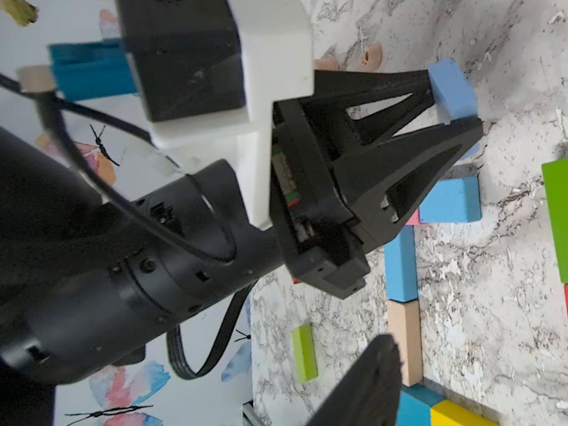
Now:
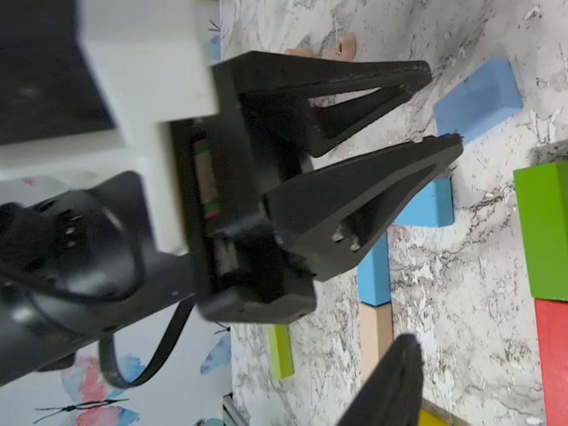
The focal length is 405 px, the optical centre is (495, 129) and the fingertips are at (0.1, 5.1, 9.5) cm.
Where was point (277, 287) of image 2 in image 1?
[345, 252]
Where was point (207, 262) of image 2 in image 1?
[290, 230]
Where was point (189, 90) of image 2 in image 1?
[299, 73]
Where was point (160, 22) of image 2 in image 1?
[286, 18]
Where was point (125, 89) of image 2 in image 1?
[257, 73]
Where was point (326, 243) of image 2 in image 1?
[376, 209]
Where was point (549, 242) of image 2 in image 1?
out of view
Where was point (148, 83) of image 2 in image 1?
[274, 68]
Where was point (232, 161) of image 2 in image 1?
[303, 153]
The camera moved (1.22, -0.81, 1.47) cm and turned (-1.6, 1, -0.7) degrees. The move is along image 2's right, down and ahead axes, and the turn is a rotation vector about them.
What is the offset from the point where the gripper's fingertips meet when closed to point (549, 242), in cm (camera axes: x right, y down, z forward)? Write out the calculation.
Match in image 1: out of view, so can't triangulate
Estimated depth ≈ 19.4 cm
Right of the camera ≈ 2.6 cm
Down from the camera ≈ 5.0 cm
From the fingertips = (right, down, depth) − fingertips = (2.6, 5.0, 19.4) − (0.1, 5.1, 9.5) = (2.5, -0.1, 9.9) cm
If I closed now, would that point be between the fingertips? no
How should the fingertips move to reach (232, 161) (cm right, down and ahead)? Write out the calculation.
Match in image 1: (303, 153)
Lens distortion: small
With the camera's turn undone = (303, 153) rotated by (1.6, -1, 0.7) degrees = (294, 139)
Disparity in x = 294 − 232 = 62 px
Pixels from centre = 294 − 495 = -201 px
Depth = (focal length × move right − pixels from centre × move ahead) ÷ disparity = (405 × 1.22 − (-201) × 1.47) ÷ 62 = (494.1 − (-295.47)) ÷ 62 = 789.57 ÷ 62 = 12.7 cm
Right of the camera = (x − centre x) × depth ÷ focal length = (232 − 495) × 12.7 ÷ 405 = -8.2 cm
Down from the camera = (y − centre y) × depth ÷ focal length = (161 − 129) × 12.7 ÷ 405 = 1.0 cm
From the fingertips = (right, down, depth) − fingertips = (-8.2, 1.0, 12.7) − (0.1, 5.1, 9.5) = (-8.3, -4.1, 3.2) cm
If I closed now, would that point be between the fingertips? no
